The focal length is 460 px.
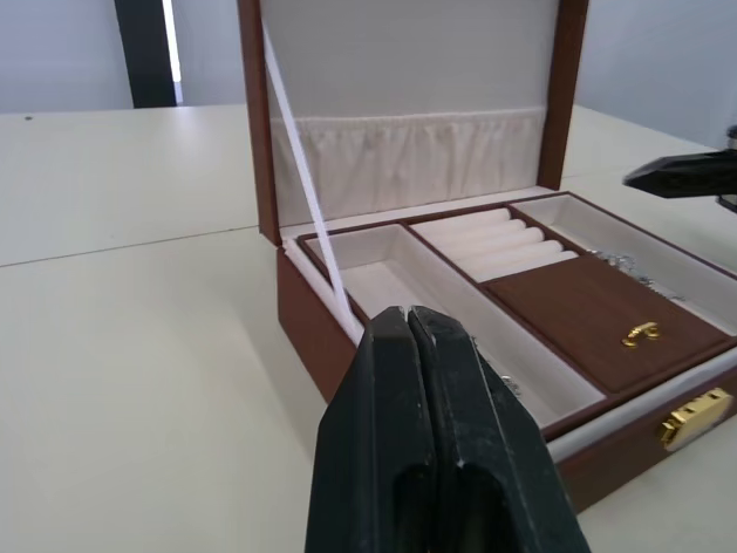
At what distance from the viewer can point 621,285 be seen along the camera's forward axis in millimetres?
229

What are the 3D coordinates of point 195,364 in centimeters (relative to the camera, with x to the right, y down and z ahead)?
(-9.0, 4.6, 24.0)

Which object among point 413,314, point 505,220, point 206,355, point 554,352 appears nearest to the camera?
point 413,314

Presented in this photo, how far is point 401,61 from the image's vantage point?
0.274 meters

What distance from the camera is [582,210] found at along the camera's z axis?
0.324 metres

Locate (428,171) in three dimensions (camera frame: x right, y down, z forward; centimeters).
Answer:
(4.0, -7.0, 30.8)

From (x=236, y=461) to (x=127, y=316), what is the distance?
0.124m

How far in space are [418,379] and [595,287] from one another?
0.189 meters

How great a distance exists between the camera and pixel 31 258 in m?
0.308

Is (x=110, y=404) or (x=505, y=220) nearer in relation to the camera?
(x=110, y=404)

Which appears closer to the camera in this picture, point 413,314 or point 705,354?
point 413,314

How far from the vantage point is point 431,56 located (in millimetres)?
283

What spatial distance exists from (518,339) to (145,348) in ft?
0.624

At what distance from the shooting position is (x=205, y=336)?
25.9 centimetres

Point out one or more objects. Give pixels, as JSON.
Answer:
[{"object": "white ribbon stay", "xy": [298, 159]}]

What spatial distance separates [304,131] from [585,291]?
16.9 cm

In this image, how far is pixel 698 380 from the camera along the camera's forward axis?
183mm

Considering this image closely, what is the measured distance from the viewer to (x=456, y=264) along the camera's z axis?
0.242 meters
